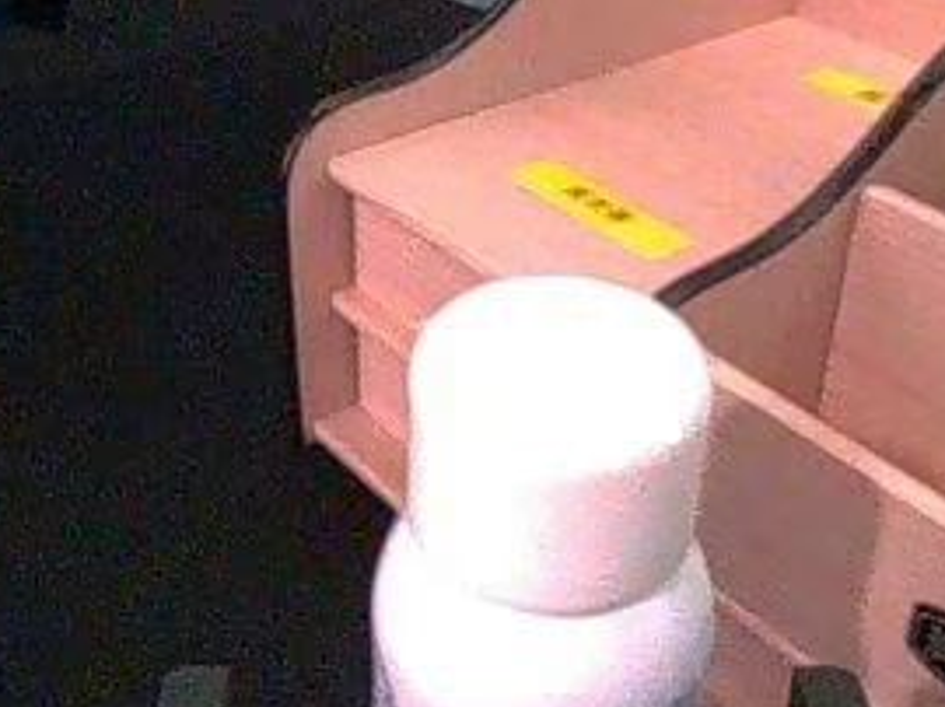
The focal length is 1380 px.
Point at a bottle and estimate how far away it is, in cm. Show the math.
Pixel: (533, 659)
Edges: (372, 638), (712, 638)
Size in pixels = 712 - 372 = 340 px
Real size ≈ 4.1 cm
Distance from the camera = focal length * real size / size in pixels = 1380 * 4.1 / 340 = 16.6 cm
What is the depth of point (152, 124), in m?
0.539
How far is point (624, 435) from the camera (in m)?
0.148
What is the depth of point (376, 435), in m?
0.363
